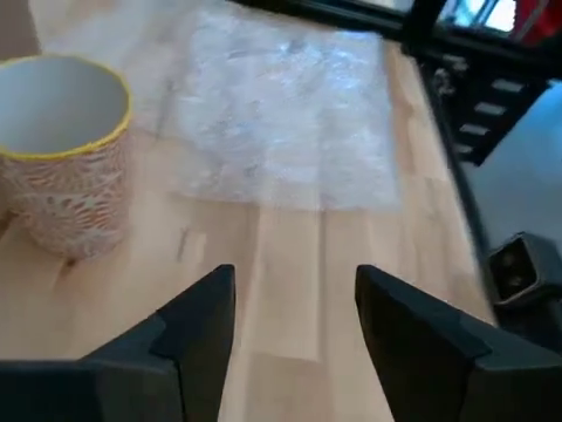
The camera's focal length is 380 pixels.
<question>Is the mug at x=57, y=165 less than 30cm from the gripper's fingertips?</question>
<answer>Yes.</answer>
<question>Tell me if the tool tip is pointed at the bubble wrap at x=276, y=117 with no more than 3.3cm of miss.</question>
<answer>Yes.</answer>
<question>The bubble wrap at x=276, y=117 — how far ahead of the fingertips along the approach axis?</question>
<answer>285mm forward.</answer>
